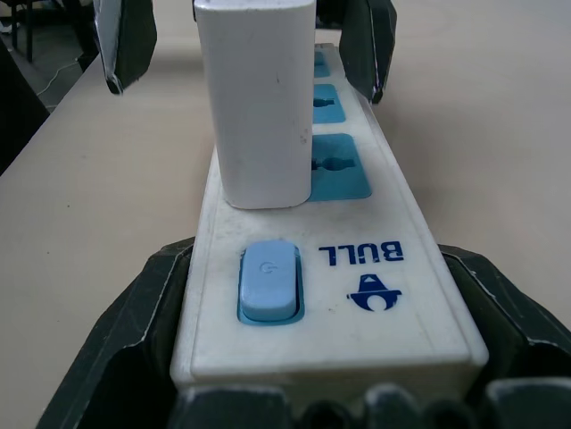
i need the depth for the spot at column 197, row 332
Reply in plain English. It's 6.4 centimeters away.
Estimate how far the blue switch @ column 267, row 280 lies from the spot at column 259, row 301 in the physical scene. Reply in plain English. Straight line: 0.5 centimeters.
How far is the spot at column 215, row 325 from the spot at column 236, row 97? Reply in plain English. Roughly 4.5 centimeters in a straight line.
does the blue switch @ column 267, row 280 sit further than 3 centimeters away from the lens Yes.
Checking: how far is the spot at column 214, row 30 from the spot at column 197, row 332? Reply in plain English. My estimate is 5.6 centimeters.
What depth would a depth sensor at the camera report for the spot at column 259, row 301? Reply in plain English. Around 6.6 centimeters.
